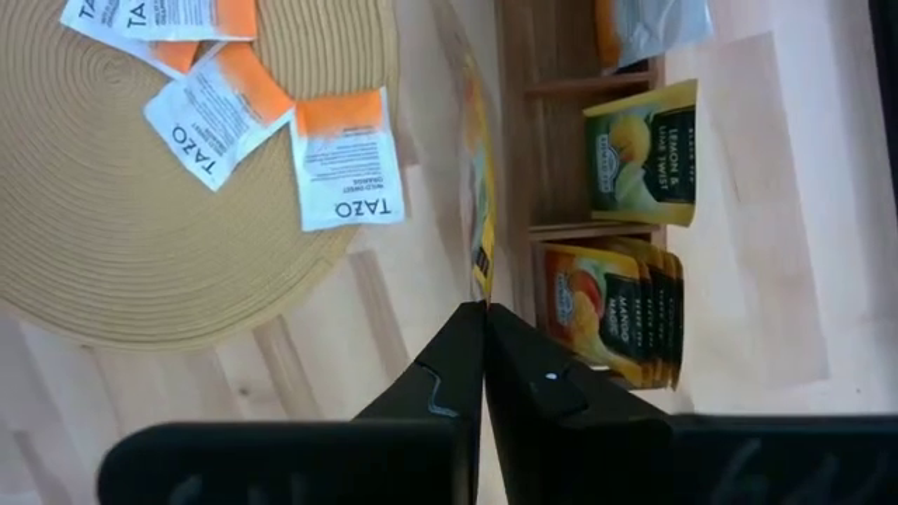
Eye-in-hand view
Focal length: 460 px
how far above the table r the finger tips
0.185 m
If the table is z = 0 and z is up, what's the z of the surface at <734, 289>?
0.000 m
